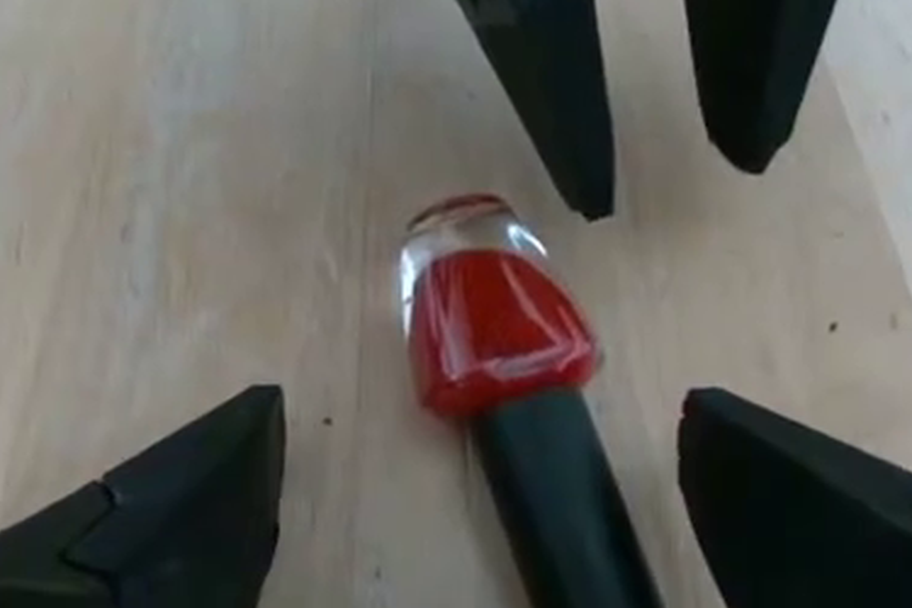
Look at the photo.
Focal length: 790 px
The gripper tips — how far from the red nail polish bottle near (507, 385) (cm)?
0.8 centimetres.
